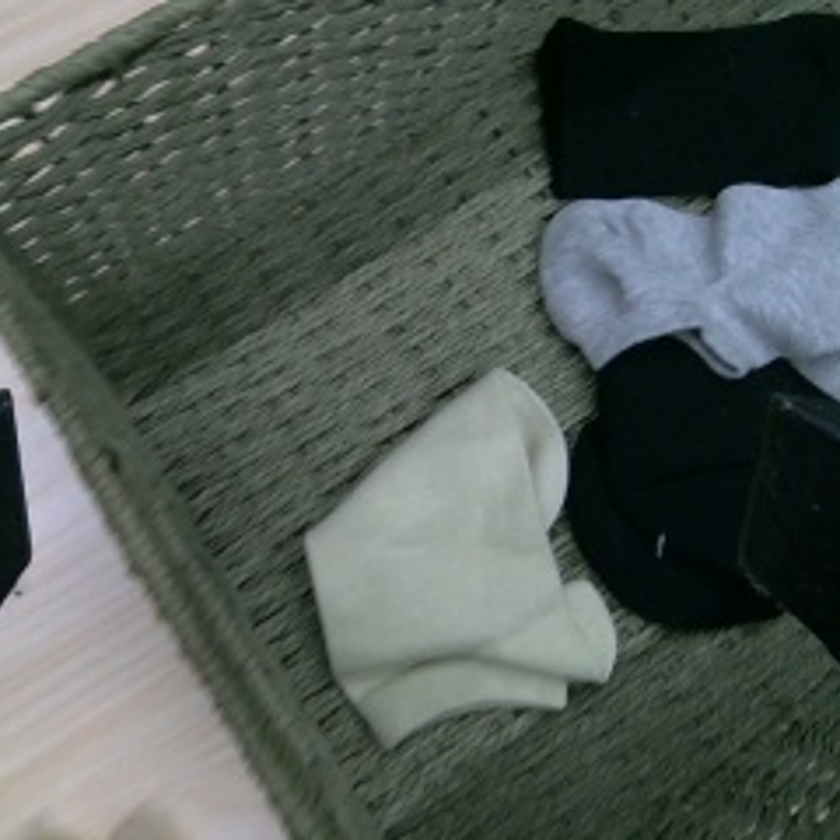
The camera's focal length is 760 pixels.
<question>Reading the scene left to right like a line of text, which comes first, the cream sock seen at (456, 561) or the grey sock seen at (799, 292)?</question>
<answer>the cream sock</answer>
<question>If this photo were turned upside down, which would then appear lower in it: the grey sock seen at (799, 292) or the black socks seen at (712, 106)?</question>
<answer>the black socks</answer>
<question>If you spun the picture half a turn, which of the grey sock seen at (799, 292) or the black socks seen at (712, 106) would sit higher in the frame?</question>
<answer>the grey sock</answer>
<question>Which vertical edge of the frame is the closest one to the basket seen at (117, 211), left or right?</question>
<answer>left</answer>
